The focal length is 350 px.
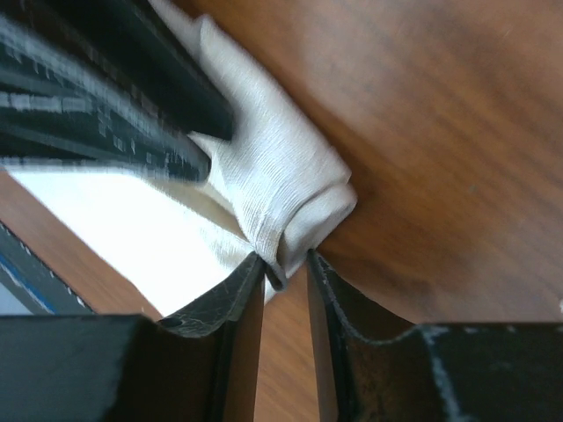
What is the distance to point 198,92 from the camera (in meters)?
0.11

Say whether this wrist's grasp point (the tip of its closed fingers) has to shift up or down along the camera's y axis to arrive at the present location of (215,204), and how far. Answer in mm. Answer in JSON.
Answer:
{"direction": "up", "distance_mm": 24}

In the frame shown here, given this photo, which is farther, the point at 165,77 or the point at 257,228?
the point at 257,228

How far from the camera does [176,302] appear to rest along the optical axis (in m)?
0.21

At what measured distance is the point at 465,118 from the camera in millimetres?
99

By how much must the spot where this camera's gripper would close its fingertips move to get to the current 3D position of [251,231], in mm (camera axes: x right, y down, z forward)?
(-14, -12, -9)

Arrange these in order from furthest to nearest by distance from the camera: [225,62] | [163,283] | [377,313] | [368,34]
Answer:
1. [163,283]
2. [225,62]
3. [368,34]
4. [377,313]

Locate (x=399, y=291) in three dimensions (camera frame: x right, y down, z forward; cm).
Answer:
(4.5, 3.0, 13.9)

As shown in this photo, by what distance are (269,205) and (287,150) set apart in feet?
0.07

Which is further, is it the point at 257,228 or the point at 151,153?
the point at 257,228

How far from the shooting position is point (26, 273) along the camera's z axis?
33.9 cm

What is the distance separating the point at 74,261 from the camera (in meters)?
0.28

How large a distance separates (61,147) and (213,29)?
6.4 centimetres

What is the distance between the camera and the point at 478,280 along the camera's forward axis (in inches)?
4.74

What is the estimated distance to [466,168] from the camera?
0.345 feet

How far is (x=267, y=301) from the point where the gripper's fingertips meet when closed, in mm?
41

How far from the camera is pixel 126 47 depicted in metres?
0.10

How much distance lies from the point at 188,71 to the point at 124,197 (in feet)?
0.36

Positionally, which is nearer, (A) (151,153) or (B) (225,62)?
(A) (151,153)

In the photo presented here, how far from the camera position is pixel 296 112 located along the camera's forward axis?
122 millimetres

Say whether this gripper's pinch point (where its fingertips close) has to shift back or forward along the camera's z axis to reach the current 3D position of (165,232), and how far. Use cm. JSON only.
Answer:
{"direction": "forward", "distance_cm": 3.9}

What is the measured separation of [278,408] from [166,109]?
20.3cm

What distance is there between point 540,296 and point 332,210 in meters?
0.07

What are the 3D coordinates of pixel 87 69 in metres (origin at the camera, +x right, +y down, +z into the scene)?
(-0.048, -0.035, 0.081)

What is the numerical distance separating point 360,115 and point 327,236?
0.169ft

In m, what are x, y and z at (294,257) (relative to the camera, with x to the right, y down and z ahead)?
(0.002, 0.017, 0.144)

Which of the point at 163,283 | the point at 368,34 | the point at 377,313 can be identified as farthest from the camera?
the point at 163,283
